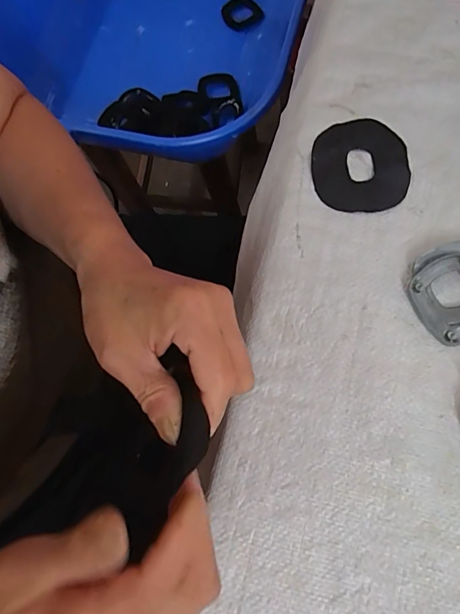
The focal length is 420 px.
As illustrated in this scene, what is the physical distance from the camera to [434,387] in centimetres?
28.6

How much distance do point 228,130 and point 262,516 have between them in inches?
14.78

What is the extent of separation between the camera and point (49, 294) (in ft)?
1.20

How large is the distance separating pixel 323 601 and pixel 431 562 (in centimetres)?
7.1

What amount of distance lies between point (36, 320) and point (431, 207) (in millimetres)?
336

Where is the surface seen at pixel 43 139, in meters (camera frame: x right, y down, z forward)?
(-0.128, -0.117, 0.298)

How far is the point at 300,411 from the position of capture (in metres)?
0.29

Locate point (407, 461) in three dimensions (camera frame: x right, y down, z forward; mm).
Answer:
(119, 102, 276)

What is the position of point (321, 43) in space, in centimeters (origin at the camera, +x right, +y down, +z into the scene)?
(8.4, -24.2, 37.4)

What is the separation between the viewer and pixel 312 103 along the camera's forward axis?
0.35 m

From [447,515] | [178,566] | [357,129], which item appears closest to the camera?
[178,566]

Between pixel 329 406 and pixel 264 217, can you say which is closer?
pixel 329 406

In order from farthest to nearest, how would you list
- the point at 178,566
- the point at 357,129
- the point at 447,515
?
the point at 357,129
the point at 447,515
the point at 178,566

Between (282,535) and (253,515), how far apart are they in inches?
0.85

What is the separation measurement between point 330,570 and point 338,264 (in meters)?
0.20

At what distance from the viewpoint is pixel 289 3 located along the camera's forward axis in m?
0.66

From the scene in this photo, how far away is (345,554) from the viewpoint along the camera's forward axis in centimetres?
26.6

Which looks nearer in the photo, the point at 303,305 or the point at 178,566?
the point at 178,566

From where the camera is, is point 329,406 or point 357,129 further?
point 357,129

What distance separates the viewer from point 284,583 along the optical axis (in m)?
0.26

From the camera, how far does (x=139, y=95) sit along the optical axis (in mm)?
664

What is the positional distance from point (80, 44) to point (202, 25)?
214mm

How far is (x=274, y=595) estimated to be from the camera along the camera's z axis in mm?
263
